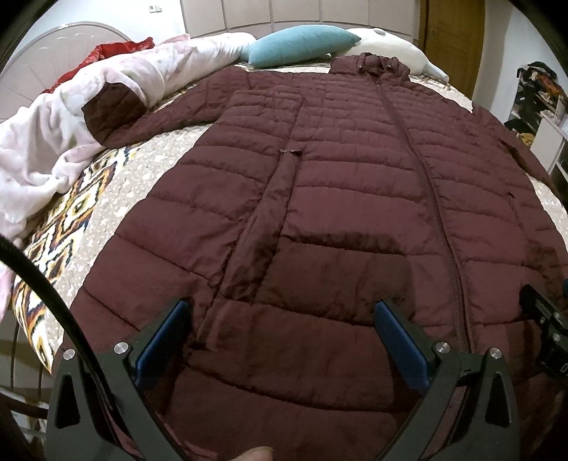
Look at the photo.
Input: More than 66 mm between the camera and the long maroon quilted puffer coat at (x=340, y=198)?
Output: Yes
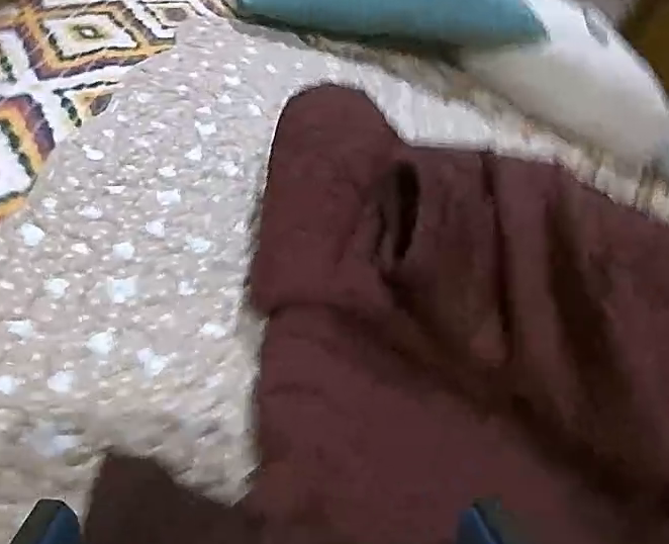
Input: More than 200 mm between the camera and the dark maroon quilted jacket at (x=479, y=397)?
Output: Yes
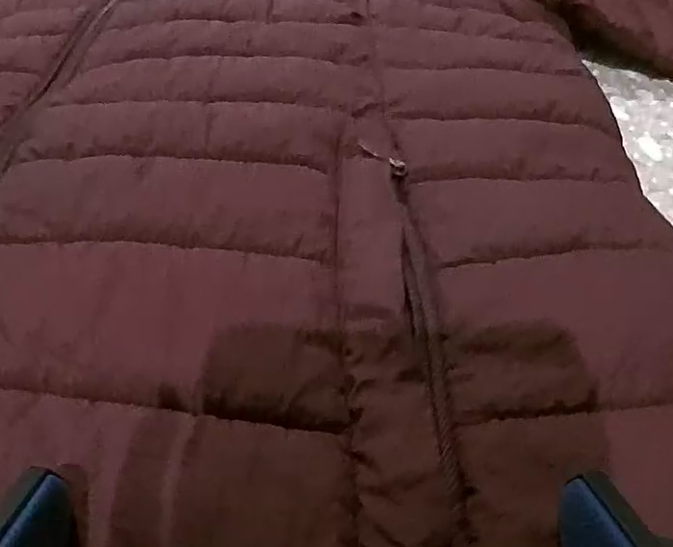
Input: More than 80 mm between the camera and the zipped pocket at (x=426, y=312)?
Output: Yes
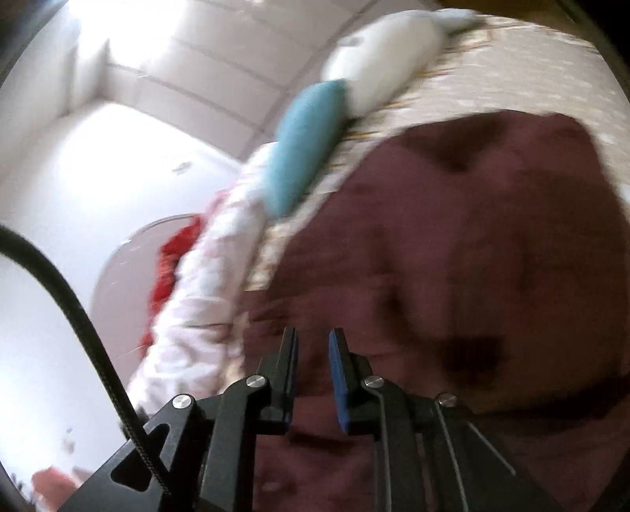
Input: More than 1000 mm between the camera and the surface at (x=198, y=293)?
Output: No
